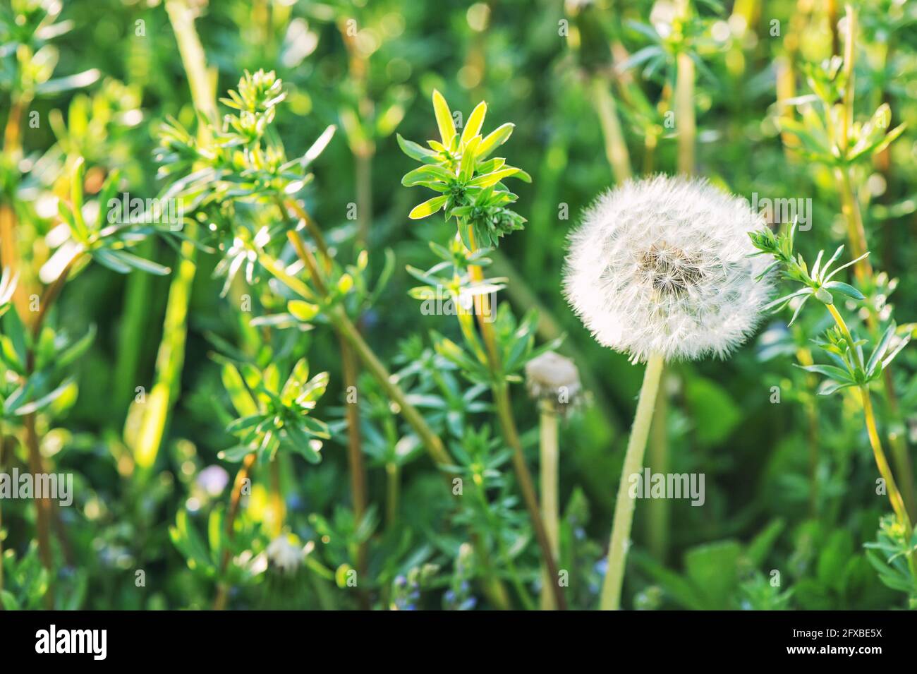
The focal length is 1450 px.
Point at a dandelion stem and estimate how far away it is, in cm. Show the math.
Pixel: (623, 490)
Edge pixels: (607, 609), (654, 354)
Span in pixels = √((654 - 607)² + (609 - 354)²) = 259 px
True span ≈ 6.2 cm
Distance from the camera = focal length × true span / span in pixels = 1450 × 6.2 / 259 = 34.7 cm
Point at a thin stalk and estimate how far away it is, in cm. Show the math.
Pixel: (513, 435)
Edge pixels: (471, 233), (559, 608)
Span in pixels = √((559 - 471)² + (608 - 233)²) = 385 px
True span ≈ 9.7 cm
Distance from the camera = focal length × true span / span in pixels = 1450 × 9.7 / 385 = 36.5 cm
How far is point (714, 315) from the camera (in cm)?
32.8
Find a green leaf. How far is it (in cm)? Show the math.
Pixel: (137, 262)
Edge pixels: (94, 250), (170, 272)
Span in pixels = √((170 - 94)² + (272 - 250)²) = 79 px
True span ≈ 1.9 cm
Distance from the camera = focal length × true span / span in pixels = 1450 × 1.9 / 79 = 34.9 cm
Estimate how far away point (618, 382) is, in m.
0.475
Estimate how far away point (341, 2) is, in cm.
47.1
